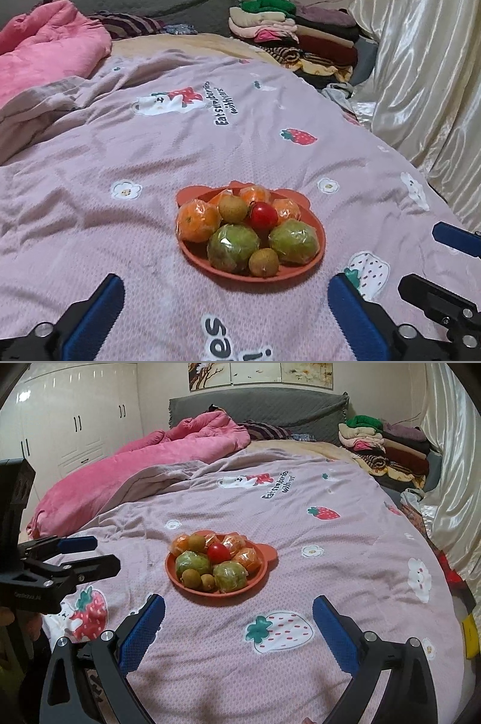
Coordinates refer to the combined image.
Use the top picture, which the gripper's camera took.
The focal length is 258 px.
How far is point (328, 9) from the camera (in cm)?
144.0
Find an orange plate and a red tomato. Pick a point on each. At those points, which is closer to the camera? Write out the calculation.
Orange plate: at (302, 272), depth ≈ 22.5 cm
Red tomato: at (263, 215), depth ≈ 25.1 cm
Depths: 22.5 < 25.1
Closer: orange plate
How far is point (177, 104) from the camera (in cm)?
47.8
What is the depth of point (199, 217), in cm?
22.9
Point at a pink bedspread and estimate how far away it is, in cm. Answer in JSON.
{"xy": [66, 209], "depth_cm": 23.5}
